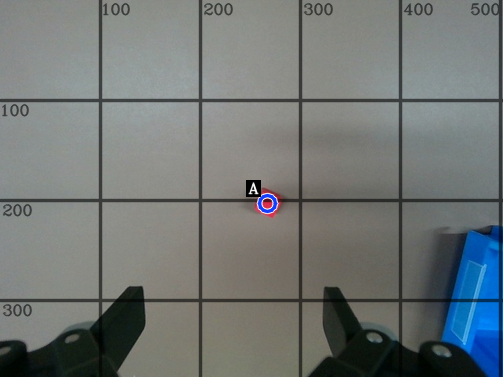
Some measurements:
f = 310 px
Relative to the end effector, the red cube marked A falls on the right.
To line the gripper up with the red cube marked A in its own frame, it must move 0.5 inches up.
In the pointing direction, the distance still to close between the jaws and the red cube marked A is 14.2 inches.
